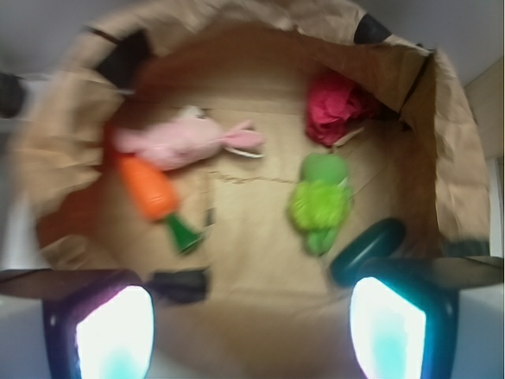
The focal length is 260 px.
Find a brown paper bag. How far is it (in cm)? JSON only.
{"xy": [71, 142], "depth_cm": 13.6}
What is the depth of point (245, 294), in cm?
20.7
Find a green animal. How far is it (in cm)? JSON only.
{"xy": [319, 201], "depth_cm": 18.9}
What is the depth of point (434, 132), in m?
0.136
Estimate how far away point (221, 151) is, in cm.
22.5
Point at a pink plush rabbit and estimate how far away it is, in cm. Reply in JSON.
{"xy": [185, 139], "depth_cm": 19.5}
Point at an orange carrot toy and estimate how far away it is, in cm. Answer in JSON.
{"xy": [153, 193], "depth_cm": 20.1}
